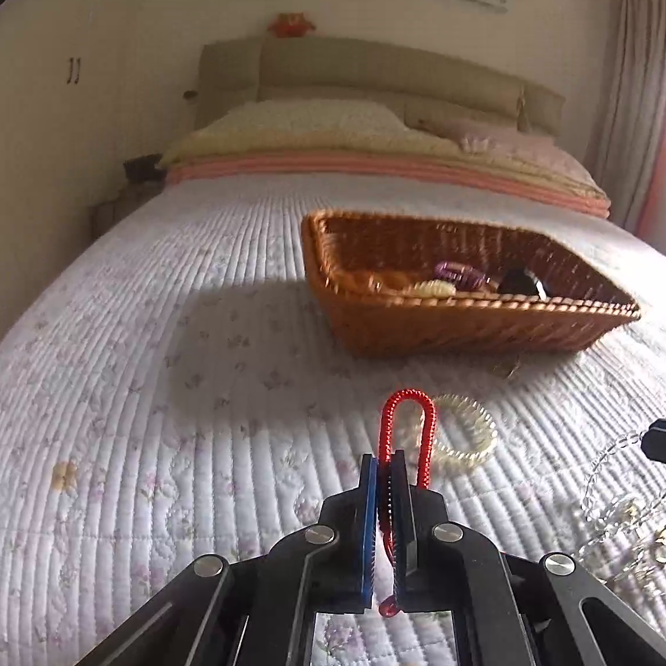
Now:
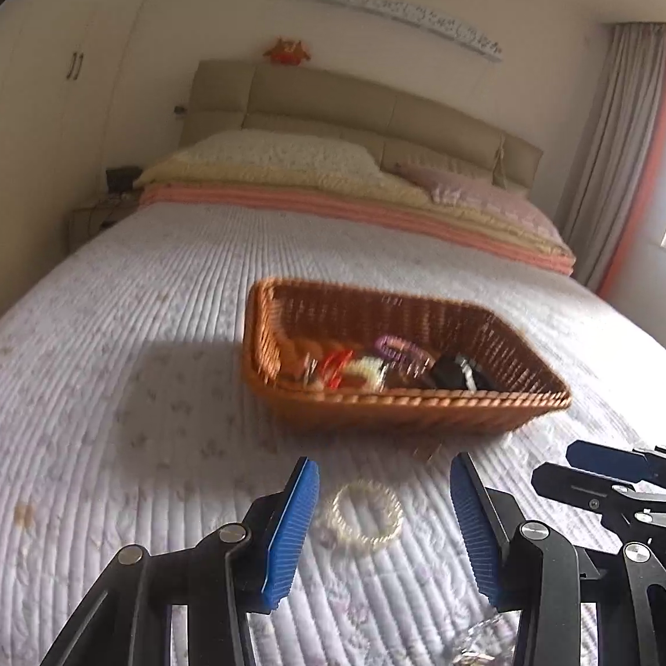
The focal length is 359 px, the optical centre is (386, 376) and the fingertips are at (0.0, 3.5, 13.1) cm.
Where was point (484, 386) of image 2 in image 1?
[556, 296]
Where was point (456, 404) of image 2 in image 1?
[535, 308]
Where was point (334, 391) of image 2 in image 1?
[409, 296]
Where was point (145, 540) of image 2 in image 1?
[205, 483]
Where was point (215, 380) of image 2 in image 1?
[273, 314]
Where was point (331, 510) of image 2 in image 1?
[418, 427]
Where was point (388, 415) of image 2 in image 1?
[465, 328]
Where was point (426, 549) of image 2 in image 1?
[523, 465]
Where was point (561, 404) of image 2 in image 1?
[632, 315]
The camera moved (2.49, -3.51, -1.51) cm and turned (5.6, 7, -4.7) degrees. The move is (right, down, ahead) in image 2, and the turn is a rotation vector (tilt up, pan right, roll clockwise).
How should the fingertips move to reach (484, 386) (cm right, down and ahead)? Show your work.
Match in image 1: (556, 296)
Lens distortion: too large to triangulate
Estimated depth ~ 32.7 cm
Right of the camera ~ 9.2 cm
Down from the camera ~ 0.9 cm
Offset = (right, down, depth) - fingertips = (9.2, 0.9, 32.7) - (0.0, 3.5, 13.1) = (9.2, -2.6, 19.6) cm
Would the fingertips close on that exact spot? no
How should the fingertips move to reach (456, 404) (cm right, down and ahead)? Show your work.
Match in image 1: (535, 308)
Lens distortion: too large to triangulate
Estimated depth ~ 24.7 cm
Right of the camera = (x - centre x) * depth / focal length = (456 - 386) * 24.7 / 359 = 4.8 cm
Down from the camera = (y - centre y) * depth / focal length = (404 - 376) * 24.7 / 359 = 1.9 cm
Offset = (right, down, depth) - fingertips = (4.8, 1.9, 24.7) - (0.0, 3.5, 13.1) = (4.8, -1.6, 11.6) cm
Would the fingertips close on that exact spot? no
